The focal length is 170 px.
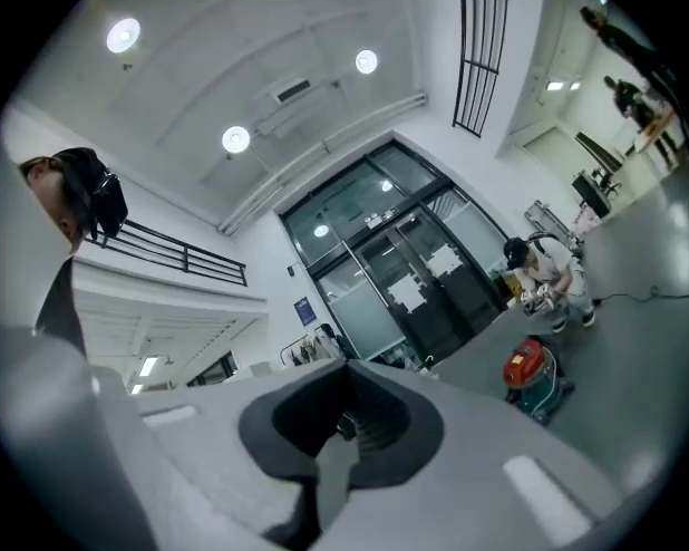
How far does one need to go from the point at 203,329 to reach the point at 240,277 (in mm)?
1436

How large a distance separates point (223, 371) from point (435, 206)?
20.988ft

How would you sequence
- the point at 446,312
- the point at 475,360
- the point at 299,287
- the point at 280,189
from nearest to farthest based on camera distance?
the point at 475,360 < the point at 446,312 < the point at 299,287 < the point at 280,189

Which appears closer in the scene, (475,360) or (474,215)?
(475,360)

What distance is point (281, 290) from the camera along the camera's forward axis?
3.20 m

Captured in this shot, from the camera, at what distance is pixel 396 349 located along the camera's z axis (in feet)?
8.78

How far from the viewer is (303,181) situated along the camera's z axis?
3.76m

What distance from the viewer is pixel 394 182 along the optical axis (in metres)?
3.48

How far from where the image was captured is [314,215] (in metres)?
3.92

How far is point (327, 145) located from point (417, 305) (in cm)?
394.6

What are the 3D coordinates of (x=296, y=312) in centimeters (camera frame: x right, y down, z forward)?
(-88.5, 67.8, 298.5)

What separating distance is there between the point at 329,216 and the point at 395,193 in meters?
1.56

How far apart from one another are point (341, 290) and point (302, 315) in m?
0.86

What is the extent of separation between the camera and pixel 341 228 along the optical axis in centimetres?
359.9

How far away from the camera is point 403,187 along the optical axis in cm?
340.2

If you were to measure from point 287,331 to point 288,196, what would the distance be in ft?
10.07

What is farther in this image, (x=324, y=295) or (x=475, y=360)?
(x=324, y=295)

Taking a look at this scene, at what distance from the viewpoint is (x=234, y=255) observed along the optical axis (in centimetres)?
362.5

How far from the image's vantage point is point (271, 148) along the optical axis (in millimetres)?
3287

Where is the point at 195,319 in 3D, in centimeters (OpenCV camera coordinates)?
(-227.5, 65.3, 206.3)

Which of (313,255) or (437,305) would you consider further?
(313,255)

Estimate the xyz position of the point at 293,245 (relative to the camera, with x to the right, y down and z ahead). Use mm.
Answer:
(-1139, -666, 3706)

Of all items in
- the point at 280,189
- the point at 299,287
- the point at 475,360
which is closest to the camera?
the point at 475,360
